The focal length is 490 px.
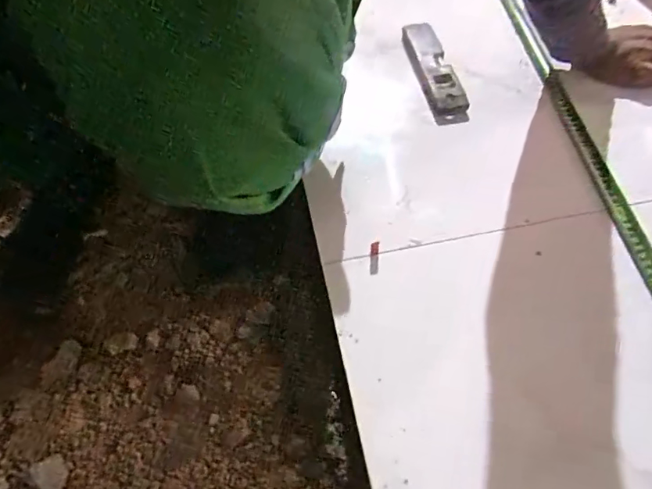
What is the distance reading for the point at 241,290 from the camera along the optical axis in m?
0.56

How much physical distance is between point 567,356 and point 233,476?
1.134 feet

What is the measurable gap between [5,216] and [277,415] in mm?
366

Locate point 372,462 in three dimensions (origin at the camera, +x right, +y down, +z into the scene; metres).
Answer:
(0.039, 0.183, 0.409)

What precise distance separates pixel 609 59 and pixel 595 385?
487 mm

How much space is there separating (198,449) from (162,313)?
0.16m

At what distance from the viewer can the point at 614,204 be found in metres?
0.57

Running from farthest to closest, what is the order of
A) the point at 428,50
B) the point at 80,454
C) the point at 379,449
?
the point at 428,50 > the point at 80,454 > the point at 379,449

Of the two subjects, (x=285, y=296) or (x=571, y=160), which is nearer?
(x=285, y=296)

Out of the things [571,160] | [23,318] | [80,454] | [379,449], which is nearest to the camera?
[379,449]

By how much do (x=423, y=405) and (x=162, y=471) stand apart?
0.25m

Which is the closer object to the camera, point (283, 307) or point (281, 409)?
point (281, 409)

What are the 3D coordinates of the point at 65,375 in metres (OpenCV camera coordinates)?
(-0.275, 0.138, 0.512)

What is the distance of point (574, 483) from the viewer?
16.86 inches

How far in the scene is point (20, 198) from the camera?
542 millimetres

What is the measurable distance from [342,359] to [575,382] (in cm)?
22.7

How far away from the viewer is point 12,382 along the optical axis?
19.47 inches

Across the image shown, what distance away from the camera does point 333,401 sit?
468 mm

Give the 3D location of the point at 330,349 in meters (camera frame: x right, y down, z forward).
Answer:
(0.004, 0.106, 0.491)

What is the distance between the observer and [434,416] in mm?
423

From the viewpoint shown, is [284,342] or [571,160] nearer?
[284,342]

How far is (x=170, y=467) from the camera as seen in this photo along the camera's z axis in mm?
459

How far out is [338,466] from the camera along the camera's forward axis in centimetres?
44.0
